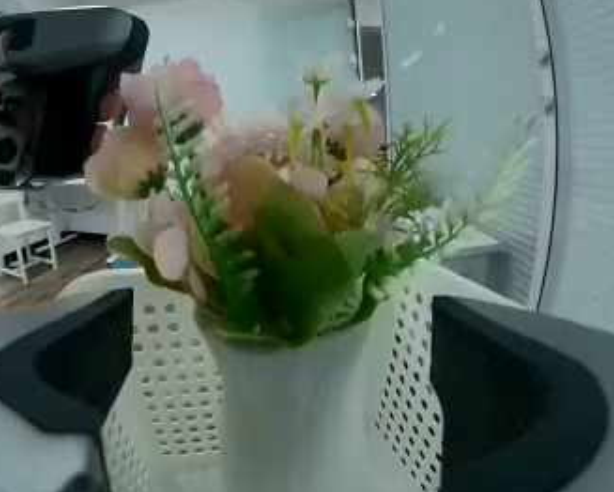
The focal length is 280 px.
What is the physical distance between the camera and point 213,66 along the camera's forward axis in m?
2.107

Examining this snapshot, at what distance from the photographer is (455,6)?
0.611 meters

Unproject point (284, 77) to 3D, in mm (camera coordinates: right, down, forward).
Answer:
(-184, -1440, 2147)

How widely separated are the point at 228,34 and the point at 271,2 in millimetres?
508

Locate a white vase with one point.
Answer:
(291, 444)

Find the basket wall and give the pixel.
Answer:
[158,376]

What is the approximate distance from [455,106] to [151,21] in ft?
9.453

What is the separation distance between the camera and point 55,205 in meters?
2.363

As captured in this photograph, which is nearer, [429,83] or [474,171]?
[474,171]

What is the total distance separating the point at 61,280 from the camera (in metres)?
1.824

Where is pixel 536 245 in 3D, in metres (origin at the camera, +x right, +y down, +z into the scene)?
(0.494, 0.024, 0.540)

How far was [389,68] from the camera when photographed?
1274 millimetres

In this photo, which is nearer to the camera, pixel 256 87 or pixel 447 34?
pixel 447 34

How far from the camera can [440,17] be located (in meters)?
0.709

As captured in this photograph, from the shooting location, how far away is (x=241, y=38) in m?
2.025

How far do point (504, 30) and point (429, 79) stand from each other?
1.467 ft

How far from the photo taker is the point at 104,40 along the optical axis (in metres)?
0.084

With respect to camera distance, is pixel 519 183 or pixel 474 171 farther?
pixel 474 171

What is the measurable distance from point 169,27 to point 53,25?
2.954 m
